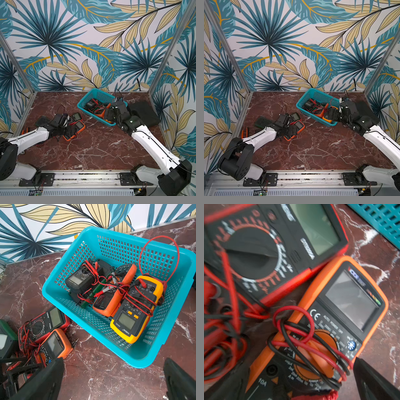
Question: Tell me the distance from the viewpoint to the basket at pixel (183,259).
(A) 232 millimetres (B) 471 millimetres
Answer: A

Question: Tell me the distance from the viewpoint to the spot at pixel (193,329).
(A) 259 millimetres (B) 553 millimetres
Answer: A

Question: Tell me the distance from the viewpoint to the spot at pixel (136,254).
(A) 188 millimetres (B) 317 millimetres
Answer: B

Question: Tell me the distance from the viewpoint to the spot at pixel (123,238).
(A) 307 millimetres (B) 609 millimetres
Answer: A

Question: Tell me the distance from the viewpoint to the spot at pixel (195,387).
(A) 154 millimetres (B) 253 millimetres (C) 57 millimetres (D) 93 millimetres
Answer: C

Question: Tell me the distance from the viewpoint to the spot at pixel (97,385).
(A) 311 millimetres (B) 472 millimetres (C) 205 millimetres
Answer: A

